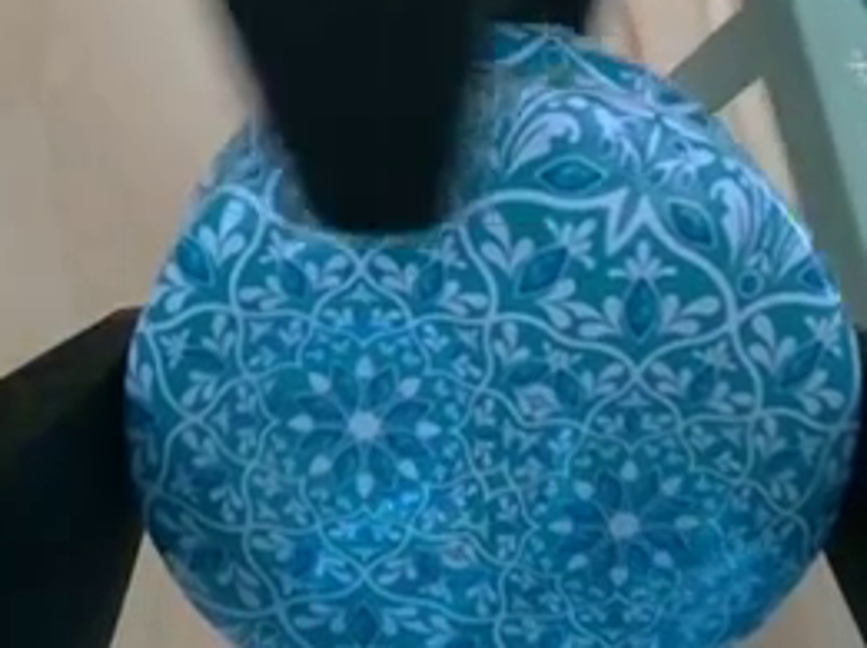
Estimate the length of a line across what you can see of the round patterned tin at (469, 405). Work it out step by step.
Physical size ≈ 5.9 cm
Edges: (151, 534), (823, 263)
Size in pixels = √((823 - 151)² + (534 - 263)²) = 725 px
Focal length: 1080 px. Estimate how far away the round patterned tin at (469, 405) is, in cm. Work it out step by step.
Depth = focal length · physical size / size in pixels = 1080 · 5.9 / 725 = 8.8 cm
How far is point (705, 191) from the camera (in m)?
0.084
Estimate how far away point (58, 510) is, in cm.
7.9
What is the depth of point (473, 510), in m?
0.088
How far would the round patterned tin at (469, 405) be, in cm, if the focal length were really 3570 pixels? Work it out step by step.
Depth = focal length · physical size / size in pixels = 3570 · 5.9 / 725 = 29.1 cm
